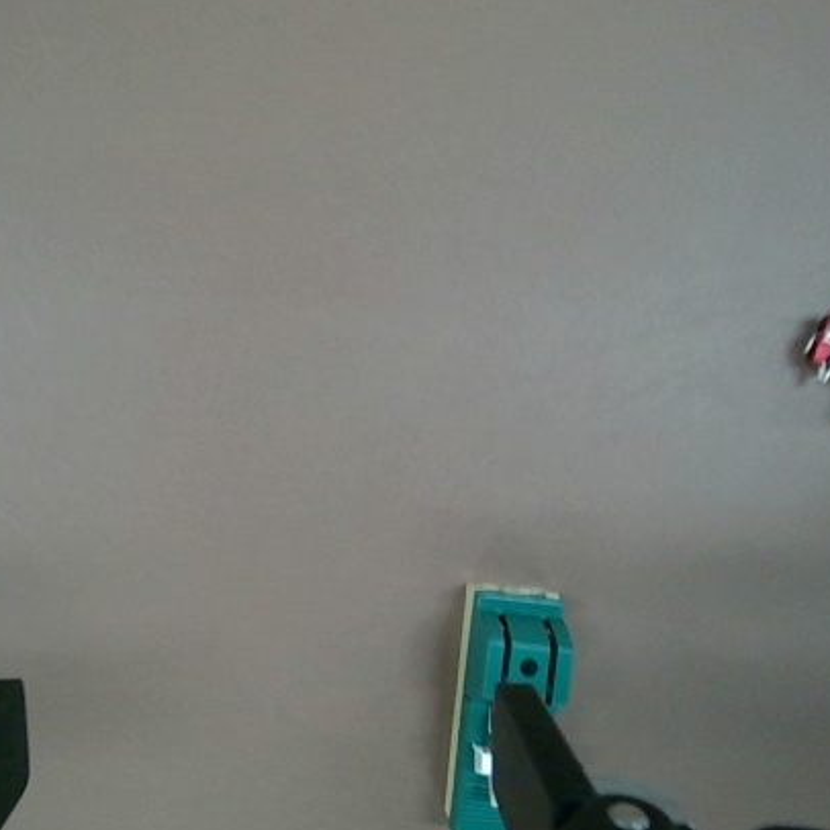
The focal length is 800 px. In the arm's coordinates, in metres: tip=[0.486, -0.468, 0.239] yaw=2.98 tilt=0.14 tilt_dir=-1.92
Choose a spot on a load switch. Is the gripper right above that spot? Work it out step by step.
Load switch: at (524, 659)
Where the gripper would land: (278, 573)
Offset right in the image ≈ 0.113 m
Offset up in the image ≈ -0.036 m
Image right, in the arm's axes = (cos(yaw), sin(yaw)) = (cos(2.98), sin(2.98)) = (-0.987, 0.161)
Image up, in the arm's axes = (-sin(yaw), cos(yaw)) = (-0.161, -0.987)
Move = offset right * image right + offset up * image up = 0.113 * (-0.987, 0.161) + (-0.036) * (-0.161, -0.987) = (-0.106, 0.054) m
Target = tip + move = (0.486, -0.468) + (-0.106, 0.054) = (0.380, -0.414) m
Distance to move = sqrt((-0.106)^2 + 0.054^2) = 0.119 m
Lined up (within 0.02 m)? 0.119 >= 0.02, so no
